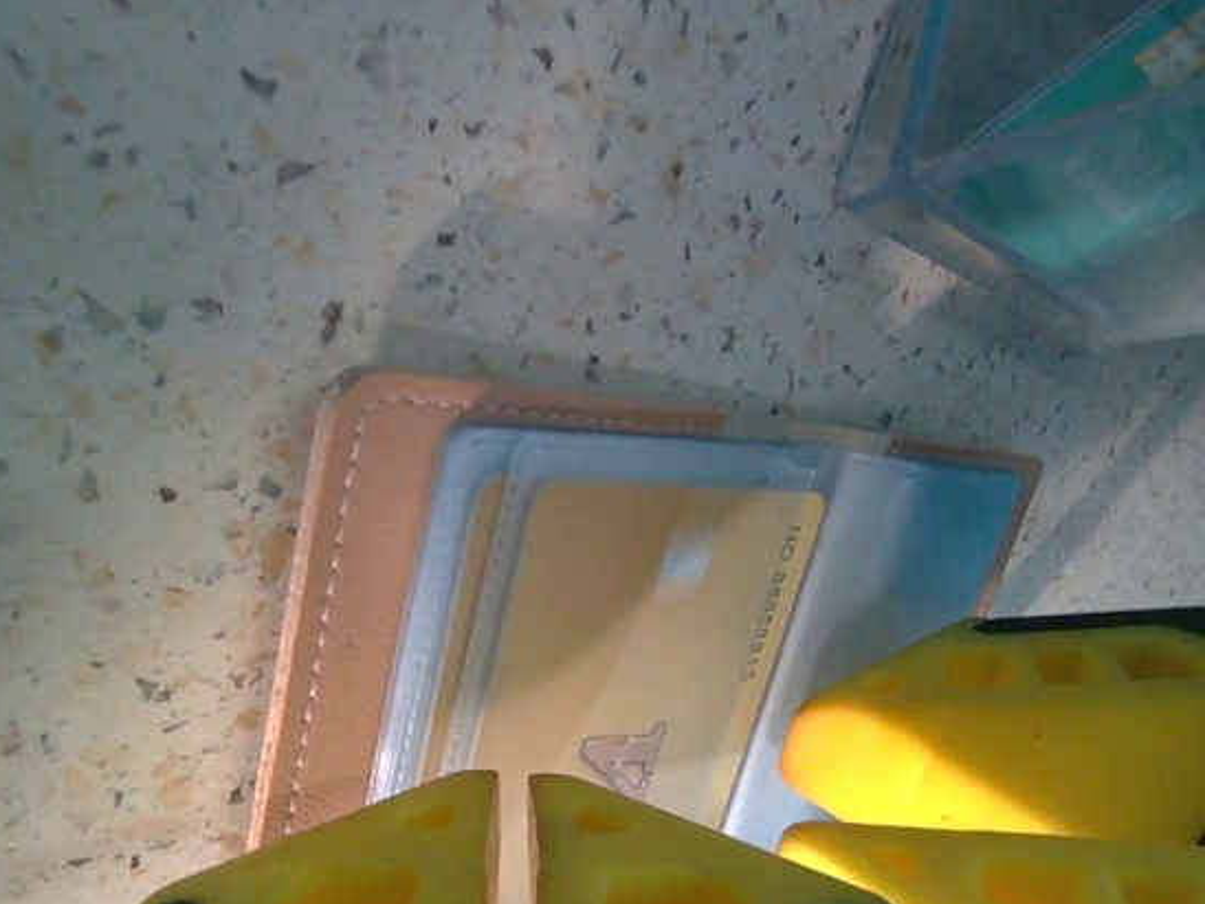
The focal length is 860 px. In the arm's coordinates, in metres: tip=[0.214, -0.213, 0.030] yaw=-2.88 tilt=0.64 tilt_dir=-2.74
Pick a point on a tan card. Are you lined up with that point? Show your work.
Tan card: at (649, 603)
Going straight down, the gripper lands at: (453, 761)
Error right in the picture ≈ 0.029 m
Error up in the picture ≈ 0.013 m
Picture right, in the arm's axes = (cos(yaw), sin(yaw)) = (cos(-2.88), sin(-2.88)) = (-0.966, -0.259)
Picture up, in the arm's axes = (-sin(yaw), cos(yaw)) = (0.259, -0.966)
Move = error right × picture right + error up × picture up = 0.029 × (-0.966, -0.259) + 0.013 × (0.259, -0.966) = (-0.025, -0.020) m
Target = tip + move = (0.214, -0.213) + (-0.025, -0.020) = (0.189, -0.233) m
Distance to move = √((-0.025)² + (-0.020)²) = 0.032 m
Lined up (within 0.02 m)? 0.032 ≥ 0.02, so no
